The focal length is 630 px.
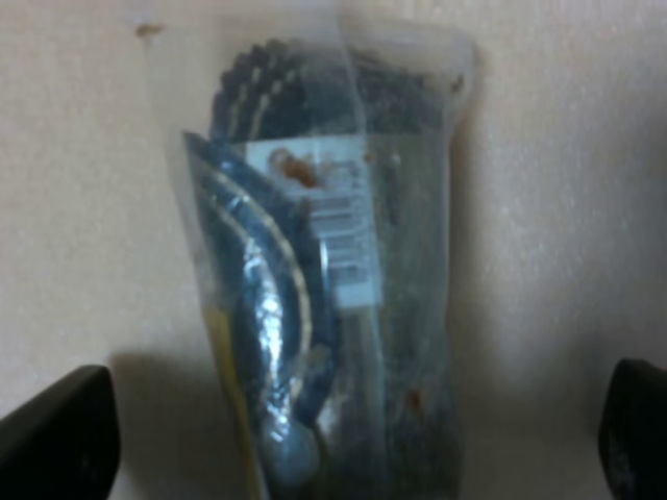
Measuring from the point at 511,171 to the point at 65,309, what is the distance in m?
0.09

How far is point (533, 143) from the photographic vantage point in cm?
12.3

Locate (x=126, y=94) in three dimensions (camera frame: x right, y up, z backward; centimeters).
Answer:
(-3.9, 2.9, -12.3)

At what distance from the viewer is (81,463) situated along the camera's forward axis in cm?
10.1

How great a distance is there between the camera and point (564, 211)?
123mm

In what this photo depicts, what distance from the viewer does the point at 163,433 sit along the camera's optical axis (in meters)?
0.12

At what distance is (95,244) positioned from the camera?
0.403 feet

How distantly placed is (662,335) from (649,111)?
0.04 m

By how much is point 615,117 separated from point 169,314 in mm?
94

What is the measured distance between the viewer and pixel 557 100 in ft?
0.40

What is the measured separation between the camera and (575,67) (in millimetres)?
123

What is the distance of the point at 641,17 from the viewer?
12.3 cm

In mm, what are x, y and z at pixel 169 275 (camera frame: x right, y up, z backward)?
(-31, -6, -123)

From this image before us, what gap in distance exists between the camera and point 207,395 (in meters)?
0.12

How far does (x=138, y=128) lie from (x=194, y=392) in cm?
5.2

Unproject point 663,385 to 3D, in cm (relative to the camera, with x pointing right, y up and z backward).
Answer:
(5.0, -2.1, -9.8)
